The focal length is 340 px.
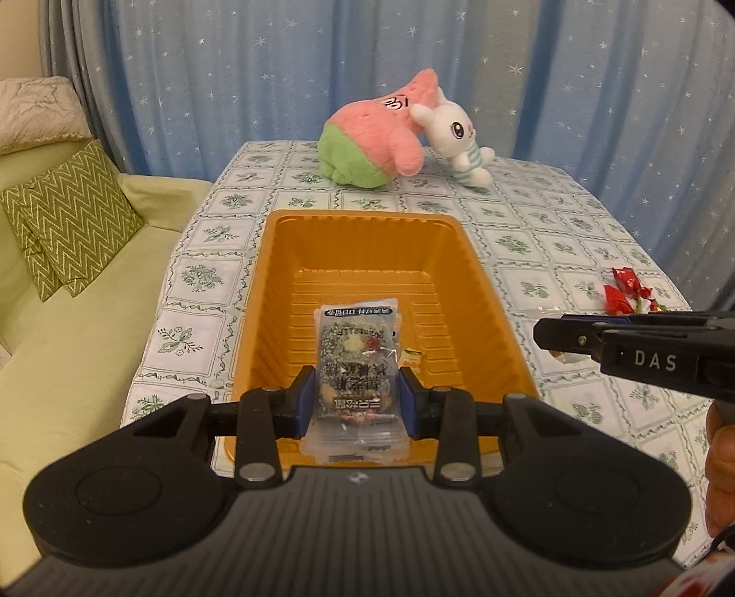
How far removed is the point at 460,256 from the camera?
343mm

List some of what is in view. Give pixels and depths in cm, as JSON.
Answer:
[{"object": "orange tray", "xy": [368, 221], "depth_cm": 36.9}, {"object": "printed nut packet", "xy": [356, 363], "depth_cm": 14.7}, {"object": "green sofa", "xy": [69, 322], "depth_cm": 68.5}]

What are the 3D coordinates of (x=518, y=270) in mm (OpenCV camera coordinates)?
(212, -26, 418)

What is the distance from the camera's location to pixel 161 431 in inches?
3.02

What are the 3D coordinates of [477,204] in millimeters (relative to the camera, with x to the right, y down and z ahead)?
(200, -145, 538)

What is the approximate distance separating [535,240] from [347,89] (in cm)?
65.5

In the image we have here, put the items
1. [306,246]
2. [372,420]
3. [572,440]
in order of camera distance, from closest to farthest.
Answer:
[572,440], [372,420], [306,246]

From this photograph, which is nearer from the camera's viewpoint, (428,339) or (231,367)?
(231,367)

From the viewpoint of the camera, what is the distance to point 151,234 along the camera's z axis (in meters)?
0.97

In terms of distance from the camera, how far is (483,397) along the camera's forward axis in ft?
0.87

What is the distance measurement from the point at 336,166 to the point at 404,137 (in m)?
0.12

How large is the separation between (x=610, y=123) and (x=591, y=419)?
33.94 inches

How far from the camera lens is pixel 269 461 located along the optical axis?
2.53 inches

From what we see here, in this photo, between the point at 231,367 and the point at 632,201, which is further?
the point at 632,201

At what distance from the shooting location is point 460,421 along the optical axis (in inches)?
3.22

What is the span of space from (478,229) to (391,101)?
0.26 m

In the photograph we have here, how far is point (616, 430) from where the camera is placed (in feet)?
0.83

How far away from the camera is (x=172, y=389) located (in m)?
0.27
